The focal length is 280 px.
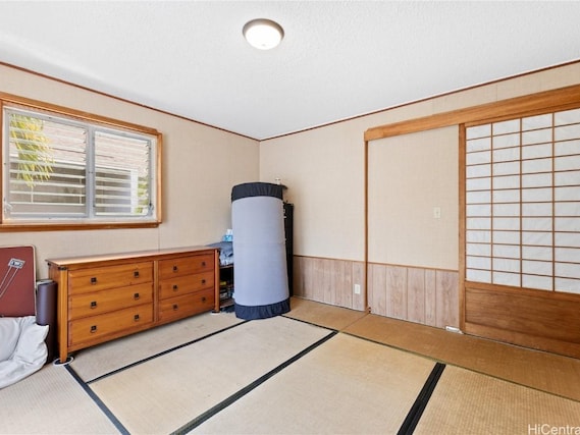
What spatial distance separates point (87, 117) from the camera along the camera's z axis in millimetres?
2777

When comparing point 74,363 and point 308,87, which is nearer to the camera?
point 74,363

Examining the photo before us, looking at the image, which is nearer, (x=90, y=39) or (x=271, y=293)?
(x=90, y=39)

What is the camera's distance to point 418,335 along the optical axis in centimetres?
287

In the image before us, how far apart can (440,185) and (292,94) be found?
6.08ft

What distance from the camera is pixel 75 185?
2.77 m

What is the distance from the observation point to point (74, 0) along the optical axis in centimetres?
167

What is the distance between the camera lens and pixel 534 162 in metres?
2.60

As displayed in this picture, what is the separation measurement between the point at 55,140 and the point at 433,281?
4042mm

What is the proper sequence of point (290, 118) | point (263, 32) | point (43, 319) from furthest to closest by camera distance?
point (290, 118) → point (43, 319) → point (263, 32)

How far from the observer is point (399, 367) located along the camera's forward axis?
7.38ft

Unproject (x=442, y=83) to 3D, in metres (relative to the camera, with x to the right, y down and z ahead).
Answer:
(1.47, -1.30, 2.77)

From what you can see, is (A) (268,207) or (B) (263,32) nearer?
(B) (263,32)

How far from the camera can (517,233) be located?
2673 millimetres

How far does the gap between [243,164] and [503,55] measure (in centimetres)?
329

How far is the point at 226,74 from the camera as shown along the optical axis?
2.57 m

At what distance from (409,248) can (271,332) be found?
70.8 inches

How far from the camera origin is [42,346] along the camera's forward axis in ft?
7.22

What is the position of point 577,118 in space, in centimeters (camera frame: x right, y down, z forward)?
(241, -83, 243)

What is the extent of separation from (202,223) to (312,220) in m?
1.54

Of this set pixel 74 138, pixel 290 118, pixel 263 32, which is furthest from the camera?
pixel 290 118

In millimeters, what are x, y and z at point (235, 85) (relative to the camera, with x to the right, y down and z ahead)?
(-531, -1294, 2769)

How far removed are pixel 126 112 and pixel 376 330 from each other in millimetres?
3581
